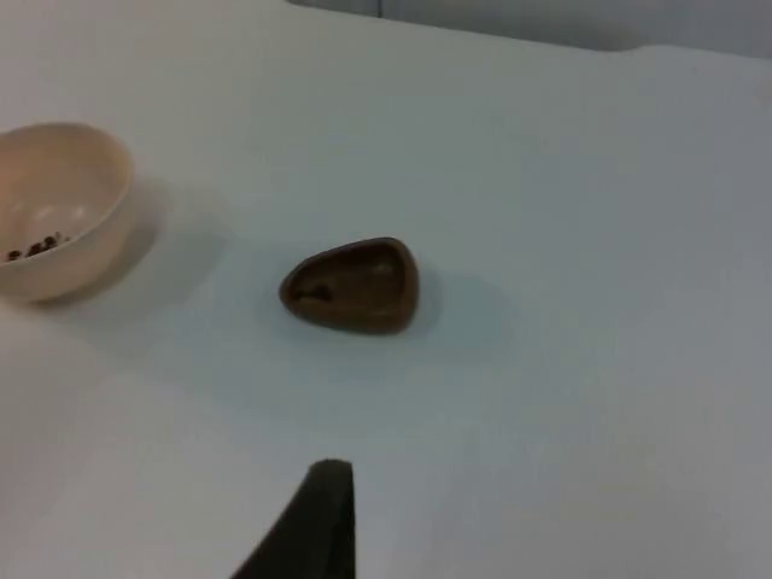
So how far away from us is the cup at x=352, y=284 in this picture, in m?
0.512 meters
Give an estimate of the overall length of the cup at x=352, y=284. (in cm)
9.5 centimeters
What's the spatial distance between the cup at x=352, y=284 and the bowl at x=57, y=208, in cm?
24.8 centimeters
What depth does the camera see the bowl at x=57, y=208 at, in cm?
57.6 centimeters
